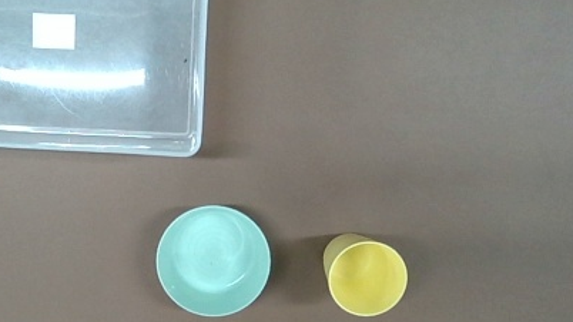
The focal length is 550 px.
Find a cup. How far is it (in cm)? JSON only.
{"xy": [214, 251], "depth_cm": 61.6}
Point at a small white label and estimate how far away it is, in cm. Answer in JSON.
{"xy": [53, 27], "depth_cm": 57.9}
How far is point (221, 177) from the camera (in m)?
0.605
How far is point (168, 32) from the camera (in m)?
0.579
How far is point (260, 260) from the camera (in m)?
0.598
